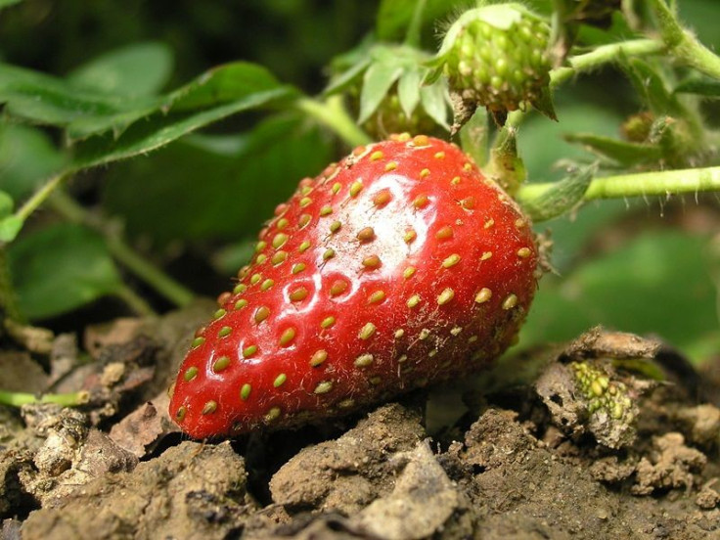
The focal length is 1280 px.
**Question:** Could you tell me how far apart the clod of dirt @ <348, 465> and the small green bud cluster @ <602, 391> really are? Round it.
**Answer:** I get 1 in.

